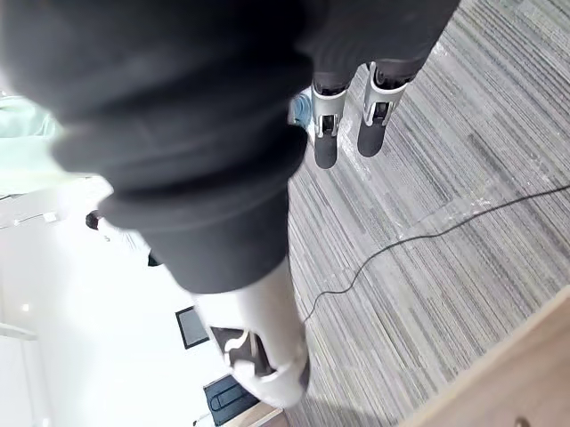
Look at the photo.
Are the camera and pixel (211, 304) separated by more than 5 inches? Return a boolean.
False
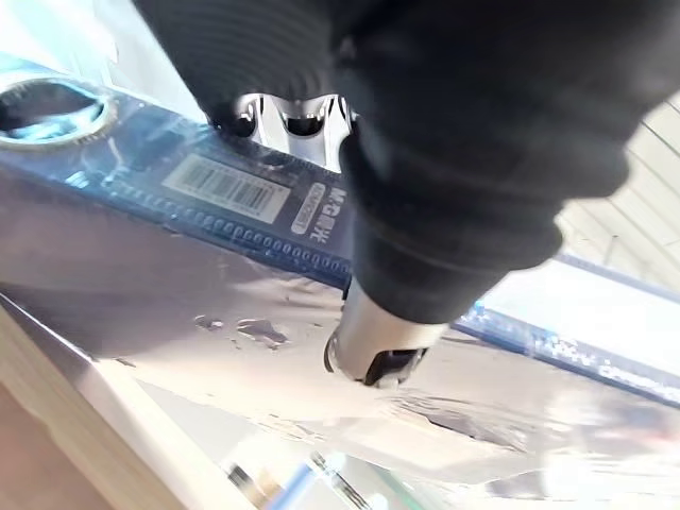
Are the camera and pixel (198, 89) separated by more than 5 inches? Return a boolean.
False
